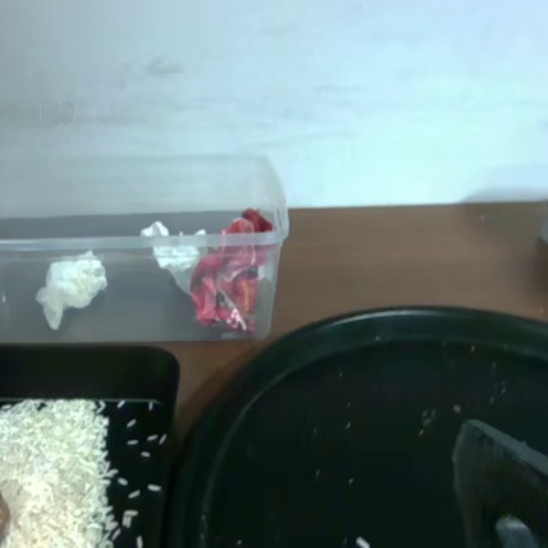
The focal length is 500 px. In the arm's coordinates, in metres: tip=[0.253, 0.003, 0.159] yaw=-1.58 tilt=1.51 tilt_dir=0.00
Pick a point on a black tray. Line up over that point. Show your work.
Black tray: pixel (315, 469)
Going straight down, the gripper lands: below the picture
Gap right in the picture ~ 0.054 m
Gap up in the picture ~ 0.130 m
Picture right, in the arm's axes = (cos(yaw), sin(yaw)) = (cos(-1.58), sin(-1.58)) = (-0.009, -1.000)
Picture up, in the arm's axes = (-sin(yaw), cos(yaw)) = (1.000, -0.009)
Move = gap right * picture right + gap up * picture up = 0.054 * (-0.009, -1.000) + 0.130 * (1.000, -0.009) = (0.130, -0.055) m
Target = tip + move = (0.253, 0.003) + (0.130, -0.055) = (0.383, -0.052) m
Distance to move = sqrt(0.130**2 + (-0.055)**2) = 0.141 m
Lined up before moving (within 0.02 m)? 0.141 >= 0.02, so no
